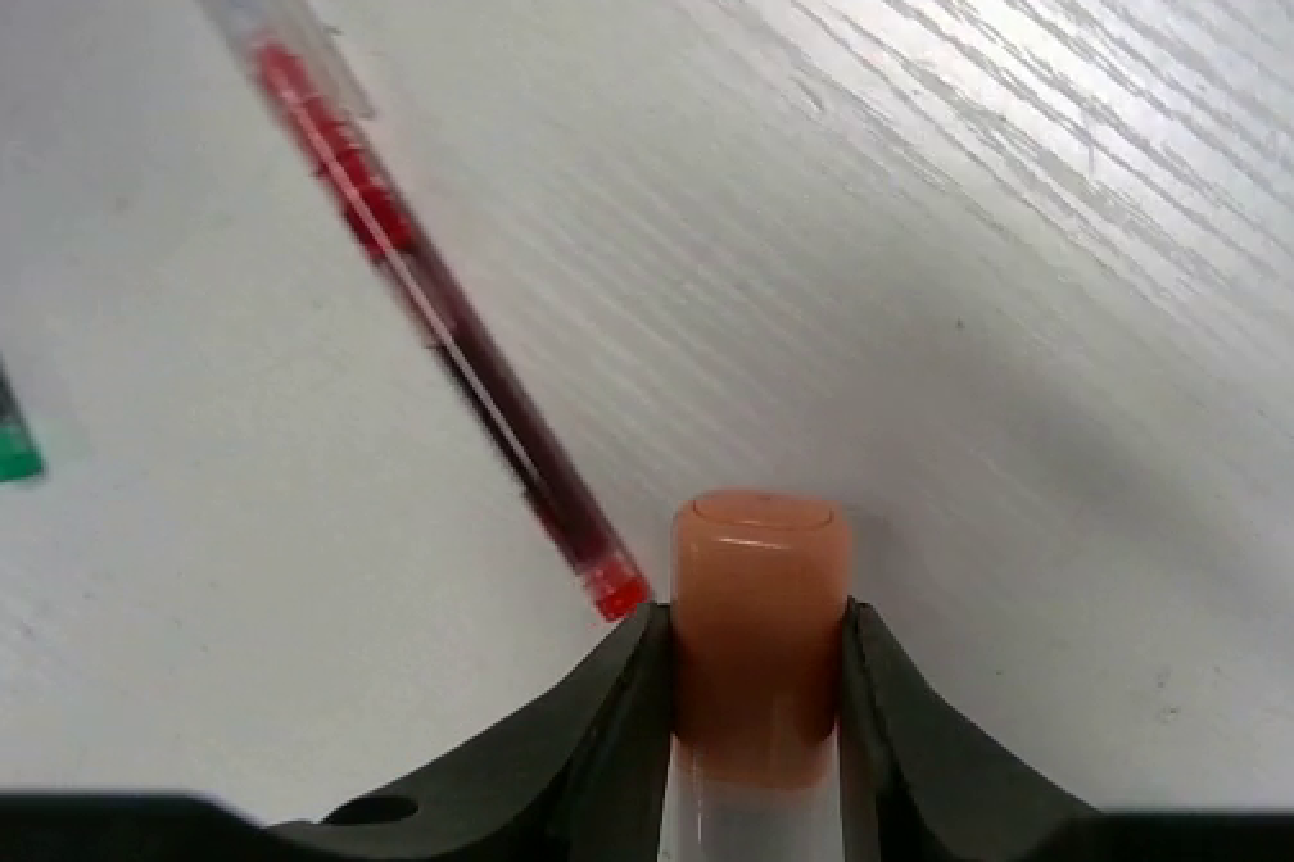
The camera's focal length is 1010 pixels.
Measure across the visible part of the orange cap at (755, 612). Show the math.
Actual span ≈ 4.0 cm
Edge pixels: (739, 781), (768, 492)
Span in pixels = sqrt((768 - 739)^2 + (781 - 492)^2) = 290 px
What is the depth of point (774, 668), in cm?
13.2
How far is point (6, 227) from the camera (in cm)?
18.9
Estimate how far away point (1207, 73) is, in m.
0.153
